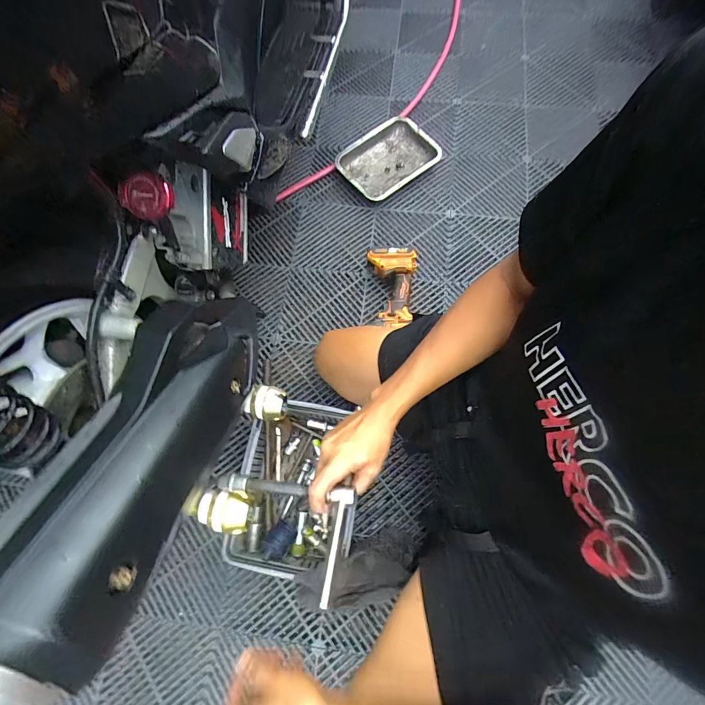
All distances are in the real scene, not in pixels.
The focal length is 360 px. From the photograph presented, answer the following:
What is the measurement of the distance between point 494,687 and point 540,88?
1.392 m

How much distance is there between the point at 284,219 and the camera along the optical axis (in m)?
0.979

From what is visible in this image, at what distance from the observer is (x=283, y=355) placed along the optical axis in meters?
0.864

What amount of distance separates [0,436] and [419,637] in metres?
0.483

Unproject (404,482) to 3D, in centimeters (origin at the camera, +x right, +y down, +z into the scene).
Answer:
(11.0, 27.4, 77.0)

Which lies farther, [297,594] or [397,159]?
[397,159]

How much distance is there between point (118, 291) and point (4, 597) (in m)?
0.339

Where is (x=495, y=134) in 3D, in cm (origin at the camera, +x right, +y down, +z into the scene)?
(41.3, -63.0, 105.0)

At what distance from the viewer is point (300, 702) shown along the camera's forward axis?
368 mm

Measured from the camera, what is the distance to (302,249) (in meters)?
0.954

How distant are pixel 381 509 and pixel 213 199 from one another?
65.6cm

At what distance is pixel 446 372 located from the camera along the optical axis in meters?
0.453

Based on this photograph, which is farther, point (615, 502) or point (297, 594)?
point (297, 594)

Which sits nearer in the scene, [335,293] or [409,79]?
[335,293]

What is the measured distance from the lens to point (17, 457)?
353 mm

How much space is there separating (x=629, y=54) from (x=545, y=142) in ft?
1.126

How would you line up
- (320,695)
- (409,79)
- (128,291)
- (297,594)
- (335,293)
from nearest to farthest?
(320,695)
(128,291)
(297,594)
(335,293)
(409,79)

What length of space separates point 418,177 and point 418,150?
11.2 cm

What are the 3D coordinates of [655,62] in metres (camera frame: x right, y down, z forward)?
(0.866, -0.828, 1.039)

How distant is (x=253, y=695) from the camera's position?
0.377 meters

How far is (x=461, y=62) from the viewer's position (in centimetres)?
113.4

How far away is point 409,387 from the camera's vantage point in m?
0.450

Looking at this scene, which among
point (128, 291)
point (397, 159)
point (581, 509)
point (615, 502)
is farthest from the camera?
point (397, 159)
